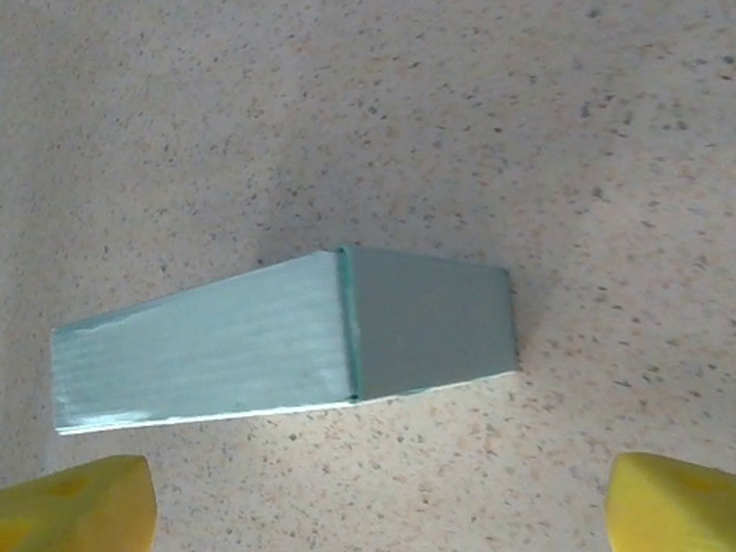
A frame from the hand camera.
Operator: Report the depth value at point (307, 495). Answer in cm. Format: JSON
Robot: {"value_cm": 29.5}
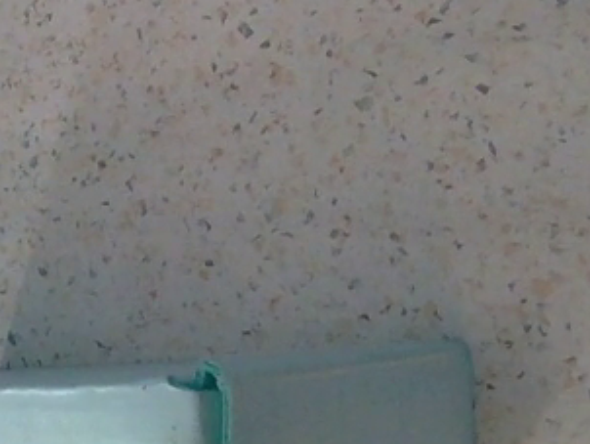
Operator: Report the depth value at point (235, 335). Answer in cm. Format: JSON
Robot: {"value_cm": 20.3}
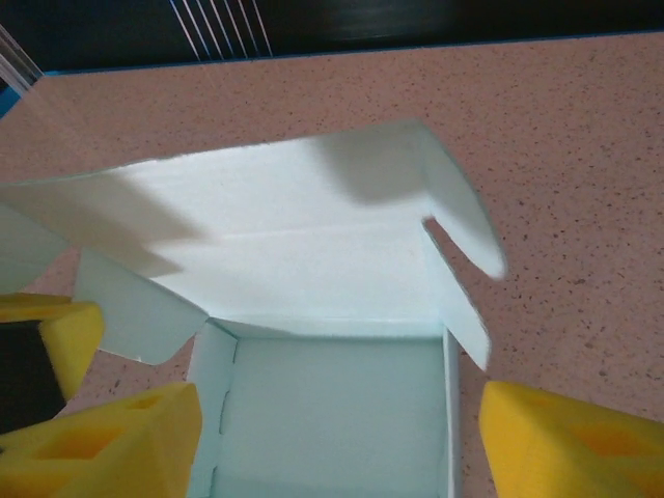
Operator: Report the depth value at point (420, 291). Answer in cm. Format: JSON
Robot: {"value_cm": 18.3}
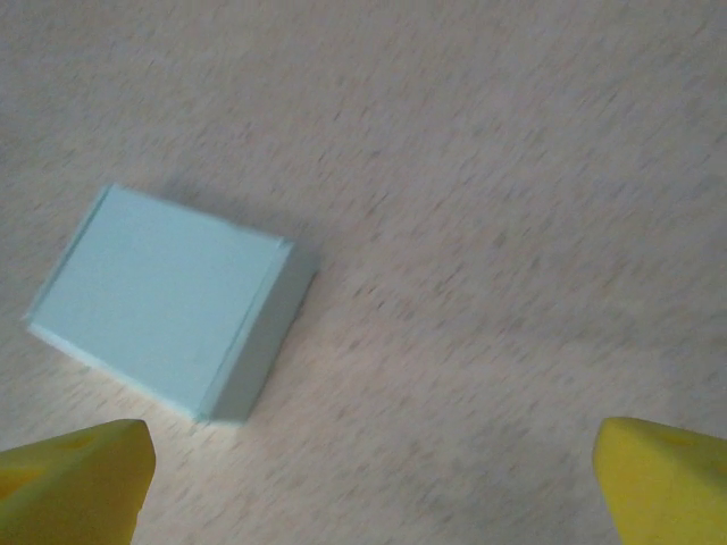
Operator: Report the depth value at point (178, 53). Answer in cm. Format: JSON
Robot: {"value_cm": 38.7}
